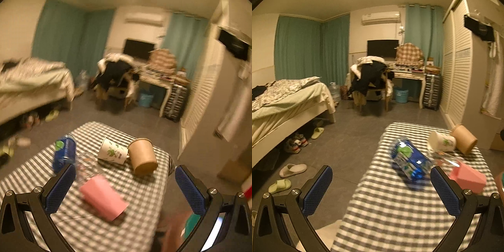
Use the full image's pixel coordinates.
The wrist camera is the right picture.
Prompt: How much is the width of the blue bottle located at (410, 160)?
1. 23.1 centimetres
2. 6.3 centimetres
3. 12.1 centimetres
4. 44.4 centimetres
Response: 2

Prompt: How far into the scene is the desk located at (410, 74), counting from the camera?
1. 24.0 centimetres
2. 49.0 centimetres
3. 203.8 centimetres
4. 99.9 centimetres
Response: 3

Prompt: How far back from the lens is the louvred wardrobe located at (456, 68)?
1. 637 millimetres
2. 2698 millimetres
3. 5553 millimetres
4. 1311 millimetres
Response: 4

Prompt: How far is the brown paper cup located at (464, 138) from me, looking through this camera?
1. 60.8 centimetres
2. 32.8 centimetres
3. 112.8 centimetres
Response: 2

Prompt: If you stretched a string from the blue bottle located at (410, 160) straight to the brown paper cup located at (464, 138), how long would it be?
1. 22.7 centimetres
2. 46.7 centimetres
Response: 1

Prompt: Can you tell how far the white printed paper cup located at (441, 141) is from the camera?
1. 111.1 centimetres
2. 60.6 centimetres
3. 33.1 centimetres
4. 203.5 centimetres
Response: 3

